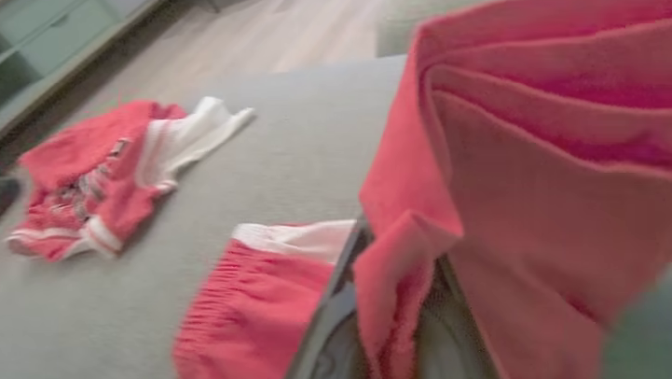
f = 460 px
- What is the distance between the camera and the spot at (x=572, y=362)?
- Close to 14.0 centimetres.
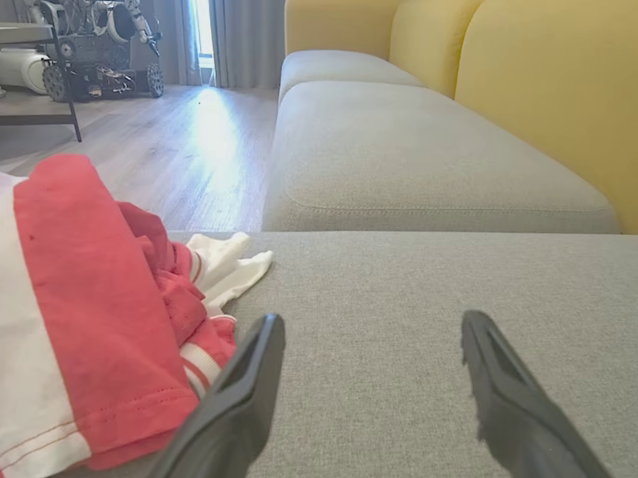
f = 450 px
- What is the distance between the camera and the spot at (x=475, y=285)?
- Close to 35.7 centimetres.
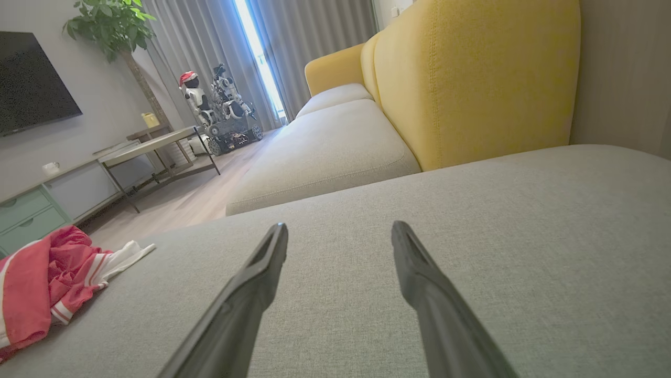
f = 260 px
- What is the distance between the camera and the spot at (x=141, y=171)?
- Close to 253.6 centimetres.
